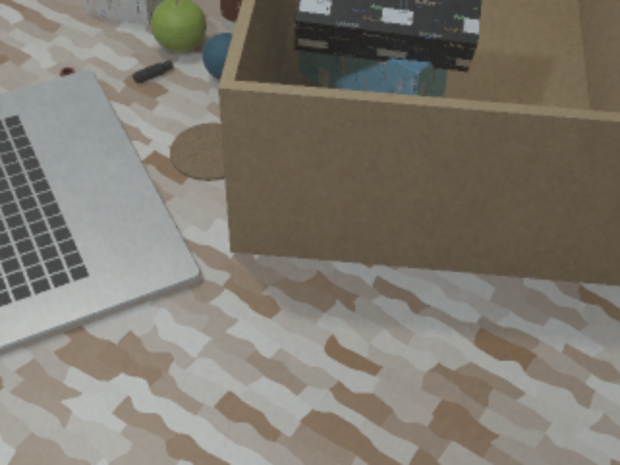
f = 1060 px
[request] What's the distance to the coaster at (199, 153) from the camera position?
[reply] about 119.3 cm
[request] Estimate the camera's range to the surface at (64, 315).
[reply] about 103.0 cm
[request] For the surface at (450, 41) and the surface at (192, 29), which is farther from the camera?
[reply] the surface at (192, 29)
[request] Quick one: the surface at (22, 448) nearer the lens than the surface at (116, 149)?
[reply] yep
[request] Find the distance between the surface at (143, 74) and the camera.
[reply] about 127.0 cm
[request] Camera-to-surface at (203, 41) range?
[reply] about 133.5 cm
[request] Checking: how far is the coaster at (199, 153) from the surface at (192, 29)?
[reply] about 18.1 cm
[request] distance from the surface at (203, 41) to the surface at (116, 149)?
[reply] about 22.6 cm
